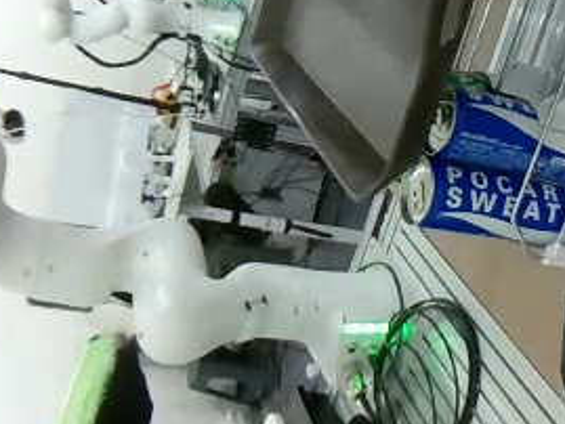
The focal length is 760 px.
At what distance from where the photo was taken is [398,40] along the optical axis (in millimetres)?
509

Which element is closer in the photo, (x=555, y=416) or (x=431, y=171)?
(x=431, y=171)

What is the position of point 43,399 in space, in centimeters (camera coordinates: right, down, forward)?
(-108.2, 84.6, 325.1)

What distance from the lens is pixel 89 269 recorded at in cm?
101.1

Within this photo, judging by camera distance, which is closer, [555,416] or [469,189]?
[469,189]

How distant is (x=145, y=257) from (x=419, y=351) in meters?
0.405

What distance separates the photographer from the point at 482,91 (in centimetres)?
52.9

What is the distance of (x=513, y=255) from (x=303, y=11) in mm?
298

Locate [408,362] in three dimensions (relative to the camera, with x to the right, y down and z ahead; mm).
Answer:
(179, 221, 1090)

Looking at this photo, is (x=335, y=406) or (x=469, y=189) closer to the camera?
(x=469, y=189)

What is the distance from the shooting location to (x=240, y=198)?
325.1 cm

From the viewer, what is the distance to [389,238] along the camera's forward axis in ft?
4.046

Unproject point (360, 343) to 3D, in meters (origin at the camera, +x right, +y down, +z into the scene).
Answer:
(0.112, 0.196, 1.120)

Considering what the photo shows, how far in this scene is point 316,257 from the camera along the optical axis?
3444mm

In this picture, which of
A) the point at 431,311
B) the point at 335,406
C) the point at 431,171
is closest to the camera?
the point at 431,171

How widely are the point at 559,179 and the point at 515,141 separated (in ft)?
0.197

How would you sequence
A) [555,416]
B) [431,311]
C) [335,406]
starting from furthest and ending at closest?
[335,406], [431,311], [555,416]

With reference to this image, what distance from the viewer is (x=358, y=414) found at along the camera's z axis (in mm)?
1153

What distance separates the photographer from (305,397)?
1.346 m

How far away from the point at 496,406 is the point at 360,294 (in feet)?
1.027

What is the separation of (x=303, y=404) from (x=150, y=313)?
1.419 feet

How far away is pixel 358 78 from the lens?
573mm

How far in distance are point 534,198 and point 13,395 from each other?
122.61 inches
